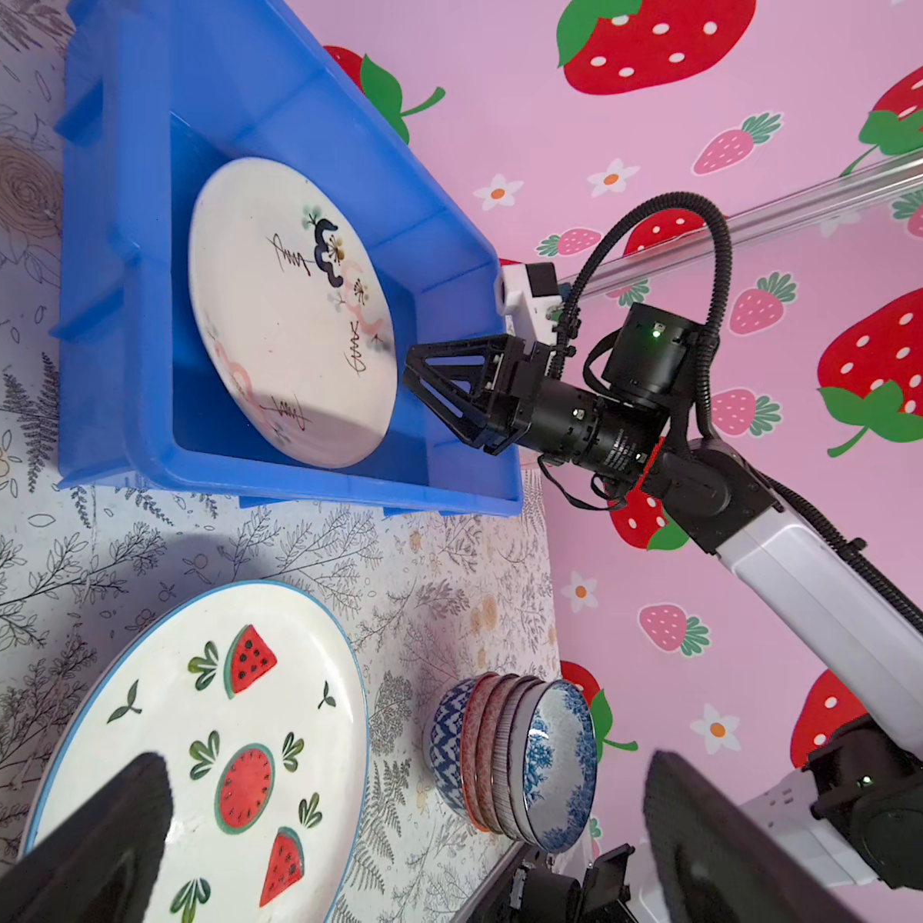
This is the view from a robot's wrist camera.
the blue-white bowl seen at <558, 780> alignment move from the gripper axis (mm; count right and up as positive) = 132, -329
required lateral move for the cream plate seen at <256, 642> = left
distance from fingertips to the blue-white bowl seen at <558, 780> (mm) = 423
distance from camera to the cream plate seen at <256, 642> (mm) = 296
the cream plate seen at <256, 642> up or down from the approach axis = down
